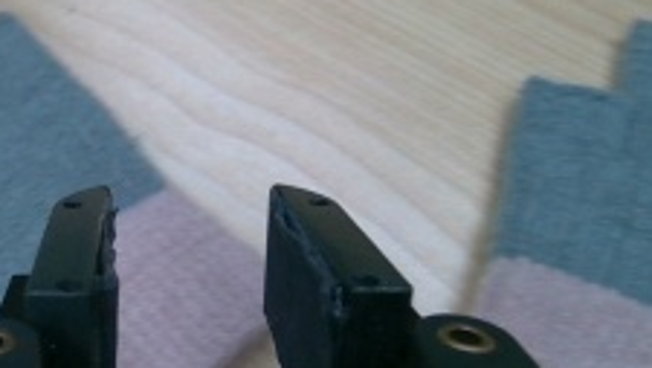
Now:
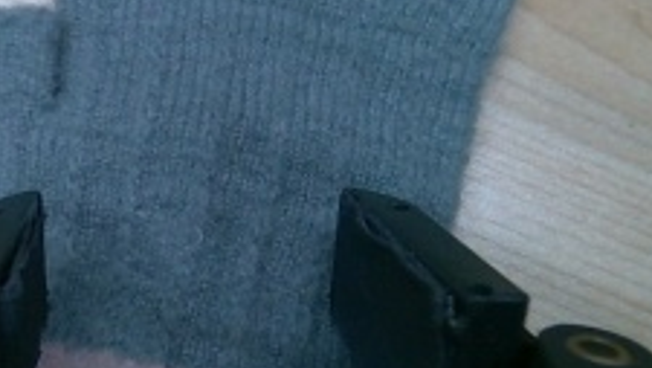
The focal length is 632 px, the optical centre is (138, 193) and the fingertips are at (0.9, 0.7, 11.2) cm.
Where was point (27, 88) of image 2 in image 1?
[603, 142]
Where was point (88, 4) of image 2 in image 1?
out of view
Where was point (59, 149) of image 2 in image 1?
[621, 183]
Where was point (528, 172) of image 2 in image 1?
out of view
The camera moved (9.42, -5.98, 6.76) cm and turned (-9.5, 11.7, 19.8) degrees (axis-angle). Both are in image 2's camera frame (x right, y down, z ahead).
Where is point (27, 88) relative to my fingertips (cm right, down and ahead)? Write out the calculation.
Same point in image 1: (603, 142)
Lens distortion: small
Without the rotation = (603, 142) rotated by (9.5, -11.7, -19.8) degrees = (388, -77)
Shift in x = 388 - 27 = 361 px
Pixels from centre = 388 - 138 = 250 px
Depth = (focal length * move right - pixels from centre * move ahead) / shift = (632 * 9.42 - 250 * 6.76) / 361 = (5953.44 - 1690) / 361 = 4263.44 / 361 = 11.8 cm
Right of the camera = (x - centre x) * depth / focal length = (27 - 138) * 11.8 / 632 = -2.1 cm
Down from the camera = (y - centre y) * depth / focal length = (88 - 193) * 11.8 / 632 = -2.0 cm
From the fingertips = (right, down, depth) - fingertips = (-2.1, -2.0, 11.8) - (0.9, 0.7, 11.2) = (-3.0, -2.7, 0.6) cm
Would closing now pinch that exact spot? no
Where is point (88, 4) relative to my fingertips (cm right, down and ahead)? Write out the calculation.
Same point in image 1: out of view, so can't triangulate
Depth ~ 12.8 cm
Right of the camera = (x - centre x) * depth / focal length = (88 - 138) * 12.8 / 632 = -1.0 cm
Down from the camera = (y - centre y) * depth / focal length = (4 - 193) * 12.8 / 632 = -3.8 cm
From the fingertips = (right, down, depth) - fingertips = (-1.0, -3.8, 12.8) - (0.9, 0.7, 11.2) = (-1.9, -4.5, 1.6) cm
Would closing now pinch that exact spot? no
